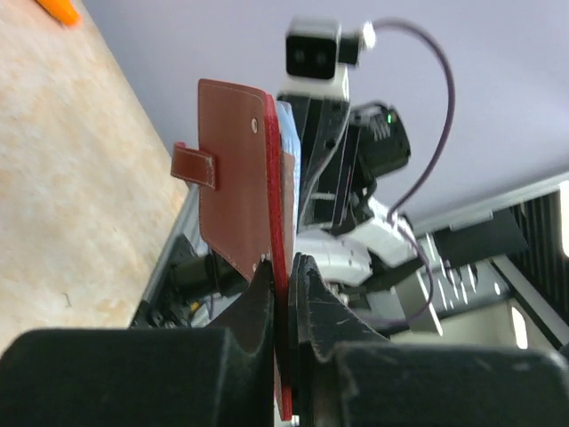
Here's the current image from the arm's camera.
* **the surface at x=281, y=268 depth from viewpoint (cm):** 11.8
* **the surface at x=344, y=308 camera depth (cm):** 9.8
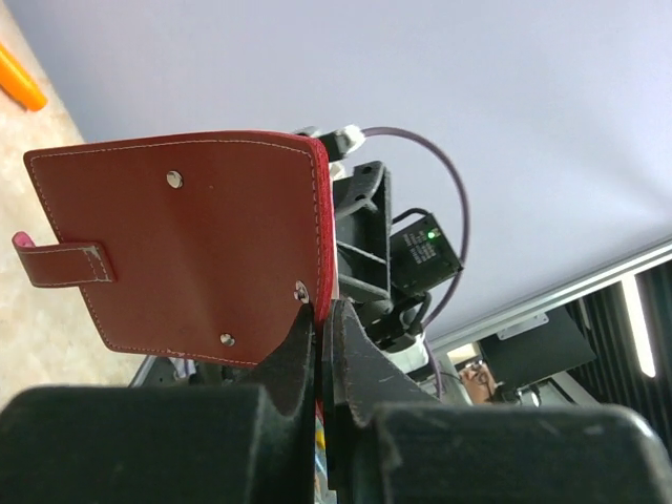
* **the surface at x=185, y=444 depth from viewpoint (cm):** 3.2
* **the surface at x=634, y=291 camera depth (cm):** 331.1
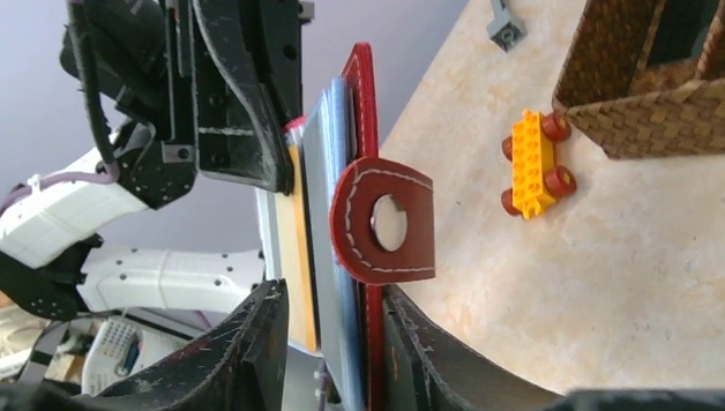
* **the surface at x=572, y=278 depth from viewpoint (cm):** 40.5
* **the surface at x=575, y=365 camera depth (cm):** 36.9
